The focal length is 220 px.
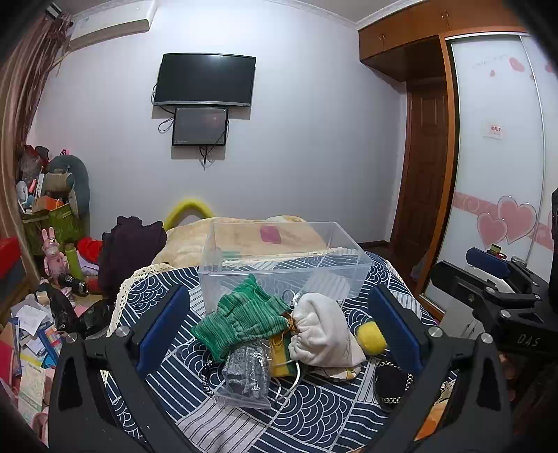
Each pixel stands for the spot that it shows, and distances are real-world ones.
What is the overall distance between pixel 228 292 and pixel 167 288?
131mm

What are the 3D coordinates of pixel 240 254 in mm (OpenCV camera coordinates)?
(-80, 60, 429)

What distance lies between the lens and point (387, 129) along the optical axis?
1967 millimetres

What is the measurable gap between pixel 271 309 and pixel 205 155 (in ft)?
4.95

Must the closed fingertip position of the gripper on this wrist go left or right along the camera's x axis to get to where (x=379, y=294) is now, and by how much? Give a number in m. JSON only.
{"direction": "right", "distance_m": 0.050}

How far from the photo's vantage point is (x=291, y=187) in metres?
1.81

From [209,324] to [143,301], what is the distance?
0.15 metres

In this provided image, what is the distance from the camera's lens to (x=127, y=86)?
106.6 cm

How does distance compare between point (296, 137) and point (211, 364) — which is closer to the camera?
point (211, 364)

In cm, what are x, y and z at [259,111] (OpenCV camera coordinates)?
(-15.6, -89.3, 151.4)

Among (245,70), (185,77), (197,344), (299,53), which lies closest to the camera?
(197,344)

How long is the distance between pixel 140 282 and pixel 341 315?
0.32 metres

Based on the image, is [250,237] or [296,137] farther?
[296,137]

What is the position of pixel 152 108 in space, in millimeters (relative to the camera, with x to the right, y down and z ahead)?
(-949, -872, 1219)

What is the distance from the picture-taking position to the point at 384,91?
1.81 m

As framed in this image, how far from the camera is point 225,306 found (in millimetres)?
228

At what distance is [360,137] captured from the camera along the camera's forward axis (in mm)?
1889

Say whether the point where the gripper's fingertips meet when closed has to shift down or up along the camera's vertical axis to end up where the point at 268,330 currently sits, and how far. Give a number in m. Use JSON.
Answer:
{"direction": "down", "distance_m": 0.079}

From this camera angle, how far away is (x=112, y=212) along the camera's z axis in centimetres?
133.9

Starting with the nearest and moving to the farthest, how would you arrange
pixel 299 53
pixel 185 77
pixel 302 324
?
pixel 302 324, pixel 185 77, pixel 299 53

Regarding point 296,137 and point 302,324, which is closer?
point 302,324

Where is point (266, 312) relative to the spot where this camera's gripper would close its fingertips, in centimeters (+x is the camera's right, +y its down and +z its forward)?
(-1.5, 6.1, 9.2)

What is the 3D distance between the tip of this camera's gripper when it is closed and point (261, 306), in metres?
0.11

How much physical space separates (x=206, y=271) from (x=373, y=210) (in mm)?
2287

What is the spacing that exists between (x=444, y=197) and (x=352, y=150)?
3.433 feet

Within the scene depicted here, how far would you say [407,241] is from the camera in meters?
2.04

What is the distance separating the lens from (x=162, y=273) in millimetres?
339
